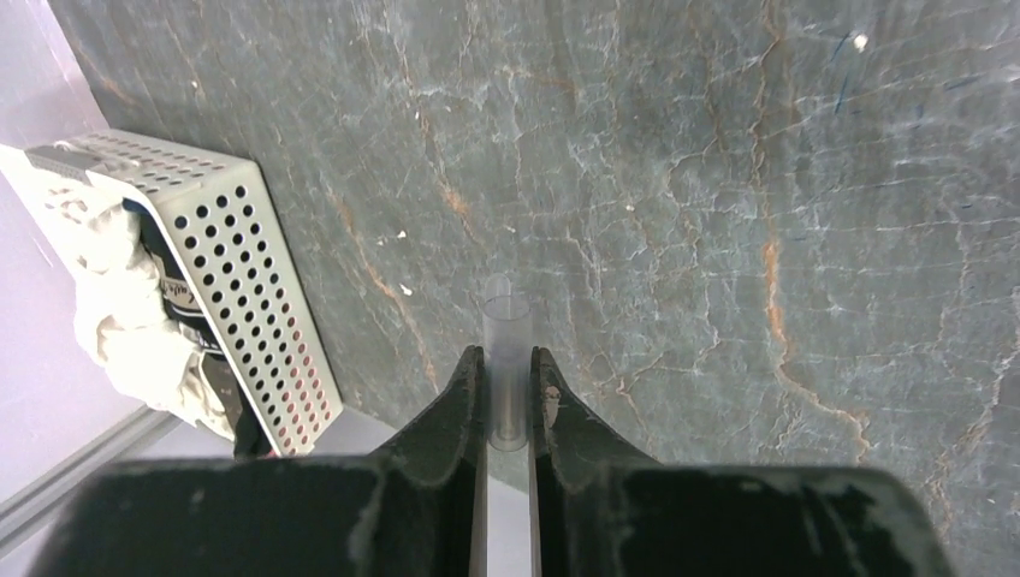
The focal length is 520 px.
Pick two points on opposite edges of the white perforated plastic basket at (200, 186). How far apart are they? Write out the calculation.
Physical span ≈ 29.2 cm
Opposite edges: (115, 130), (338, 393)
Span in the image = √((338 − 115)² + (393 − 130)²) = 345 px
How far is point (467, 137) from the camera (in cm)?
27.2
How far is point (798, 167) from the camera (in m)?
0.20
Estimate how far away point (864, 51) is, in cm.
17.3
